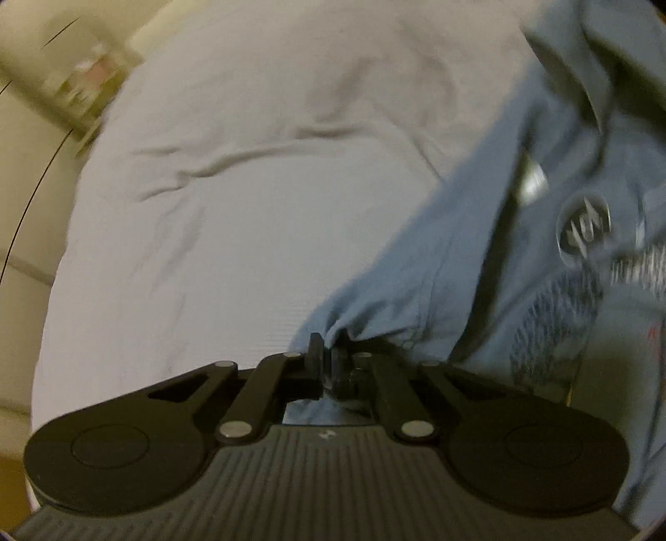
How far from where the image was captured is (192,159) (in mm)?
340

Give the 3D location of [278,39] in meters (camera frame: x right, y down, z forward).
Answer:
(-0.061, -0.272, 0.295)

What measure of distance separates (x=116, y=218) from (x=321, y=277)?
42.2 cm

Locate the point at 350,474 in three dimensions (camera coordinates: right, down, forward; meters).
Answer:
(0.004, 0.039, 0.049)

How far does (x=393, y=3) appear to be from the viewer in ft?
0.97

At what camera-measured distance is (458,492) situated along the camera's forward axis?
4.0 cm

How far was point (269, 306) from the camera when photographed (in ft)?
0.65

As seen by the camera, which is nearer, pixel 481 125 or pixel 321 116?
pixel 481 125

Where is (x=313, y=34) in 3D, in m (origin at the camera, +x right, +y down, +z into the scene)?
(-0.018, -0.264, 0.280)

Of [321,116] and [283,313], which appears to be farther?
[321,116]

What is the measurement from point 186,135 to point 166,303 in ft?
0.74

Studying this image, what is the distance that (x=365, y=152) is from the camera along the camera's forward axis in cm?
22.0

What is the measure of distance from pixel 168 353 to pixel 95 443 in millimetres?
205

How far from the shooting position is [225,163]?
31.2cm

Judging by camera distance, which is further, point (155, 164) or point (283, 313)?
point (155, 164)

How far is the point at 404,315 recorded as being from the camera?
0.13 meters

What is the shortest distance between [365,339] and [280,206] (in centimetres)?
13.9

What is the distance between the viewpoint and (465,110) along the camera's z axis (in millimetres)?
195

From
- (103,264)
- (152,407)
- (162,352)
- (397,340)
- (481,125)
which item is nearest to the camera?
(152,407)

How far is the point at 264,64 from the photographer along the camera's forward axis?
0.29 m

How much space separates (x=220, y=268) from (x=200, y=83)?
0.29m

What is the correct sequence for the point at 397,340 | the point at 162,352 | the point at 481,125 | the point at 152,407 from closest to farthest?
the point at 152,407, the point at 397,340, the point at 481,125, the point at 162,352

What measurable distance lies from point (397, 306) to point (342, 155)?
14.3 cm
